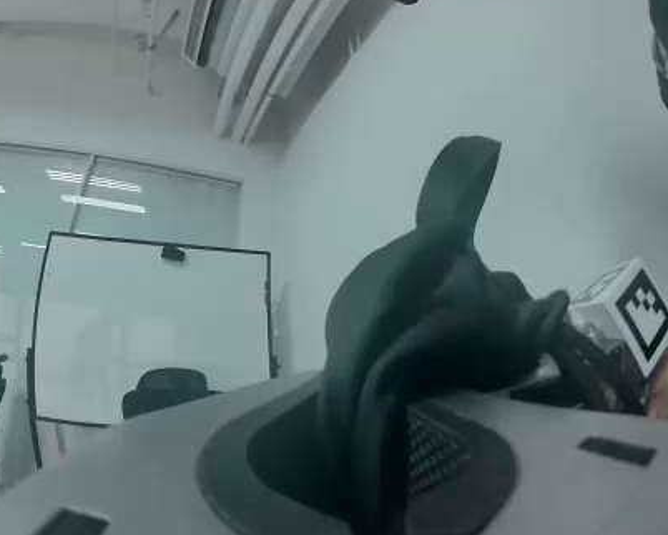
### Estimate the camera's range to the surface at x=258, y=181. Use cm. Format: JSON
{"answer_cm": 194.4}

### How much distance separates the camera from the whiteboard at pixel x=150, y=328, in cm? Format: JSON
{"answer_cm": 108.0}

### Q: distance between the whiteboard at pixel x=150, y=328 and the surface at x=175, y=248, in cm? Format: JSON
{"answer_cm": 41.9}

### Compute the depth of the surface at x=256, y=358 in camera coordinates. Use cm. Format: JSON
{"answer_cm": 130.0}

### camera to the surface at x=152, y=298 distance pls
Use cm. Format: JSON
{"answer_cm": 111.3}

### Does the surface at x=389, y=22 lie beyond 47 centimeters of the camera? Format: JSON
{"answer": true}

